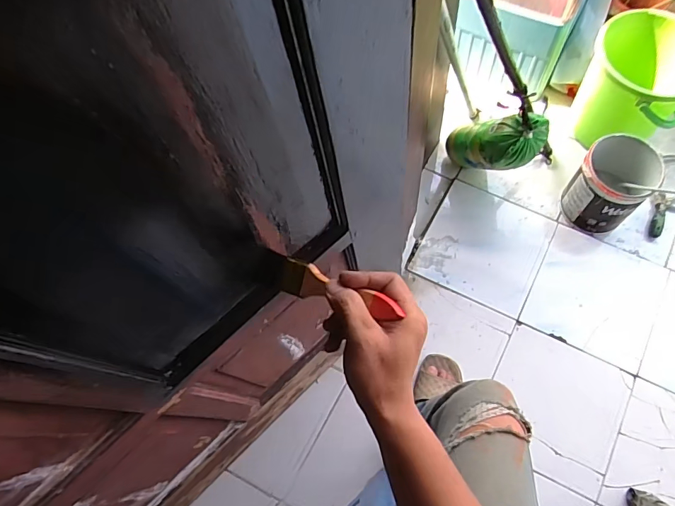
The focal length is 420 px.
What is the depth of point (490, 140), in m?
0.95
